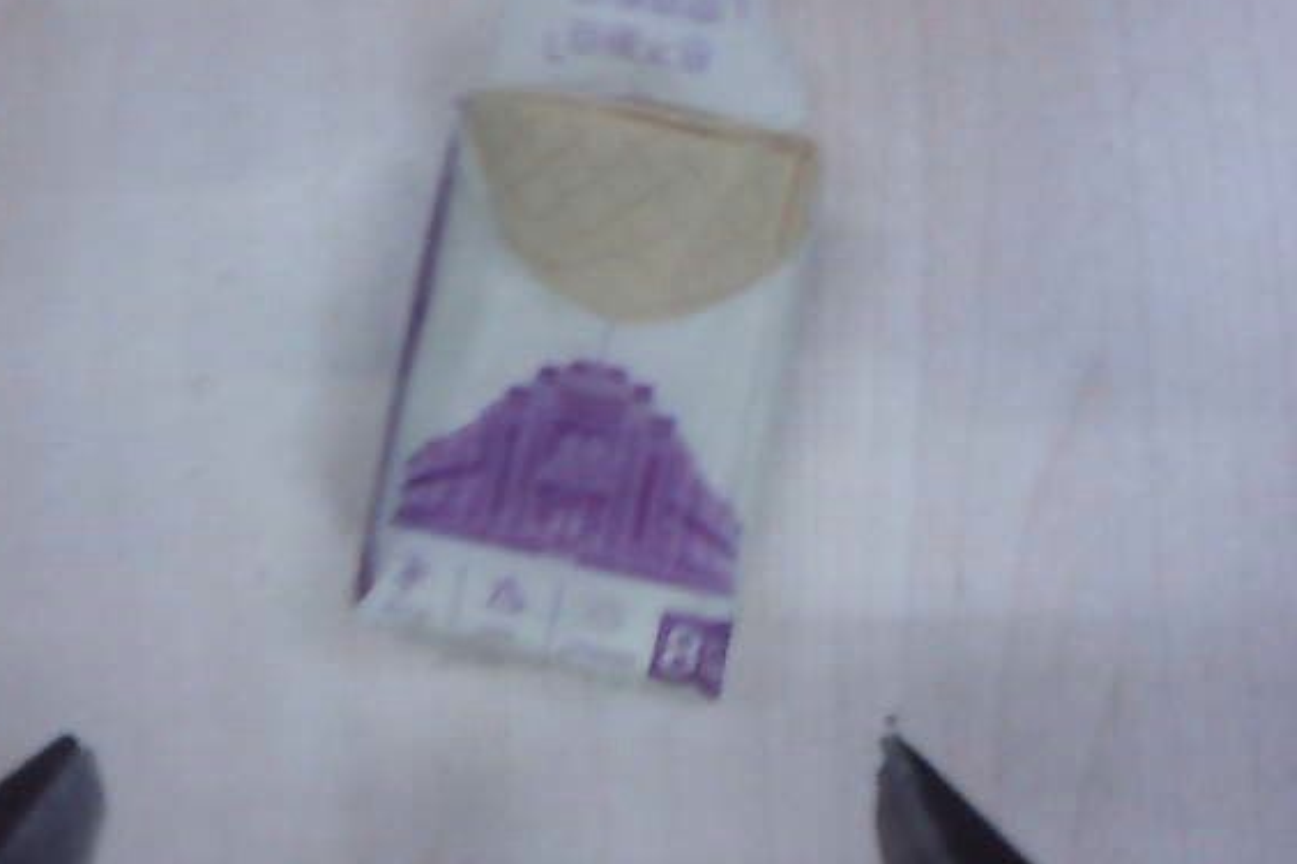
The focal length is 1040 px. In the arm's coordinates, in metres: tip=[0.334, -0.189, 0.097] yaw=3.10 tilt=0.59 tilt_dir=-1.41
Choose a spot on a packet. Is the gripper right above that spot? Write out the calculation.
Packet: at (583, 443)
Where the gripper would land: (552, 663)
Error right in the image: about 0.004 m
Error up in the image: about 0.029 m
Image right, in the arm's axes = (cos(yaw), sin(yaw)) = (cos(3.10), sin(3.10)) = (-0.999, 0.042)
Image up, in the arm's axes = (-sin(yaw), cos(yaw)) = (-0.042, -0.999)
Move = error right * image right + error up * image up = 0.004 * (-0.999, 0.042) + 0.029 * (-0.042, -0.999) = (-0.005, -0.029) m
Target = tip + move = (0.334, -0.189) + (-0.005, -0.029) = (0.329, -0.218) m
Length of the move = sqrt((-0.005)^2 + (-0.029)^2) = 0.029 m
Lined up (within 0.02 m)? 0.029 >= 0.02, so no
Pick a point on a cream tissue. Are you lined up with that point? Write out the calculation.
Cream tissue: at (641, 224)
Where the gripper would land: (552, 663)
Error right in the image: about 0.012 m
Error up in the image: about 0.059 m
Image right, in the arm's axes = (cos(yaw), sin(yaw)) = (cos(3.10), sin(3.10)) = (-0.999, 0.042)
Image up, in the arm's axes = (-sin(yaw), cos(yaw)) = (-0.042, -0.999)
Move = error right * image right + error up * image up = 0.012 * (-0.999, 0.042) + 0.059 * (-0.042, -0.999) = (-0.014, -0.058) m
Target = tip + move = (0.334, -0.189) + (-0.014, -0.058) = (0.320, -0.247) m
Length of the move = sqrt((-0.014)^2 + (-0.058)^2) = 0.060 m
Lined up (within 0.02 m)? 0.060 >= 0.02, so no
